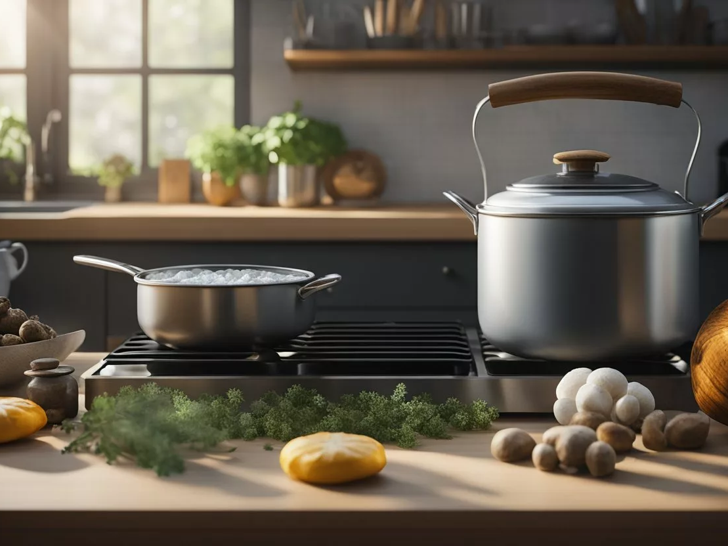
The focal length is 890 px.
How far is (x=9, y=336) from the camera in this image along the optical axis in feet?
3.32

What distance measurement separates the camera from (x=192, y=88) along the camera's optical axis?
356 cm

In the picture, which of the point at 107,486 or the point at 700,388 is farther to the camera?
the point at 700,388

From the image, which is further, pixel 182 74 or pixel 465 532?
pixel 182 74

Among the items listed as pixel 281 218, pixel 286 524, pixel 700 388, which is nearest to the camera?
pixel 286 524

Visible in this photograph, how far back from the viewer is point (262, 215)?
2.72 m

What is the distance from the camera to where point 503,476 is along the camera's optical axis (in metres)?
0.75

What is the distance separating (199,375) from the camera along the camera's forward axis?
3.12 ft

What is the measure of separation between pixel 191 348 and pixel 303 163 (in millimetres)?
2150

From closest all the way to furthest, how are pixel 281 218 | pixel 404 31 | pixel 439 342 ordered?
pixel 439 342 < pixel 281 218 < pixel 404 31

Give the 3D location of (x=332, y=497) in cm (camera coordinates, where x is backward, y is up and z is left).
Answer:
(-70, -18, 2)

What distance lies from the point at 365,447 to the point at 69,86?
321 cm

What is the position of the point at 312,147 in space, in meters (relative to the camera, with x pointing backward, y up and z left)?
(-3.09, 0.43, 0.18)

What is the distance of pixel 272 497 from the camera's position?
2.29 ft

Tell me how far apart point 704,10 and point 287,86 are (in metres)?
1.54

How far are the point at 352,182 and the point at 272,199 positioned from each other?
17.2 inches

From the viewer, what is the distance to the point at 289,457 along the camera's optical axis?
738mm

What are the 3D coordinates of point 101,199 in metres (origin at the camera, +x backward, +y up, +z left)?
(-3.54, 0.29, 1.04)

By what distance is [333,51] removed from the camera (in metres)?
3.12

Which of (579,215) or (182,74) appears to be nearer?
(579,215)

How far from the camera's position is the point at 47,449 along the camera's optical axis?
0.83m

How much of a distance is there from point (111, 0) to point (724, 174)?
246 cm

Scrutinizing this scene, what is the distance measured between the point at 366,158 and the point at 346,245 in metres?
0.72
